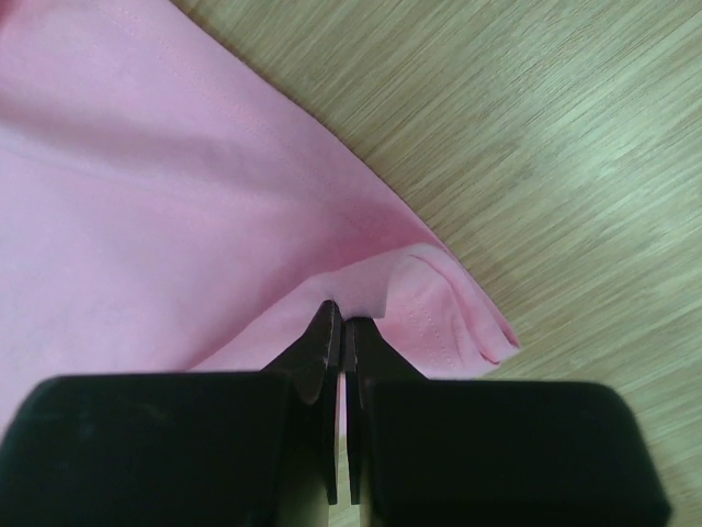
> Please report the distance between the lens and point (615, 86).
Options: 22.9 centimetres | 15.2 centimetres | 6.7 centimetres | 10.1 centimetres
15.2 centimetres
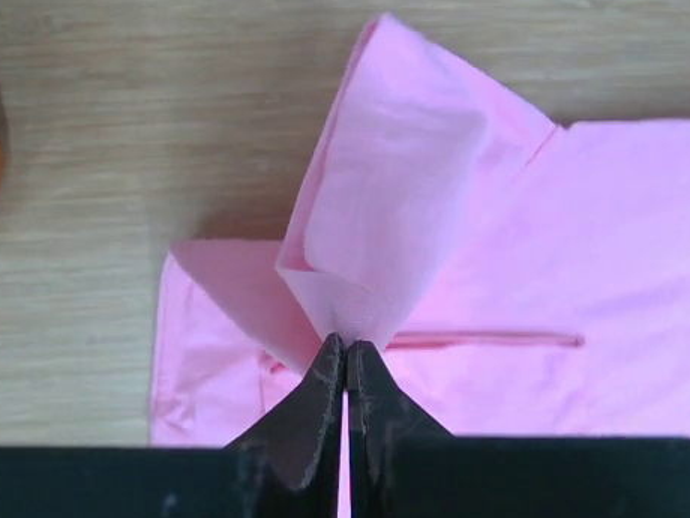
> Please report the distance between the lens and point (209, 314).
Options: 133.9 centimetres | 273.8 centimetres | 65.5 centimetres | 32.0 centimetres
32.0 centimetres
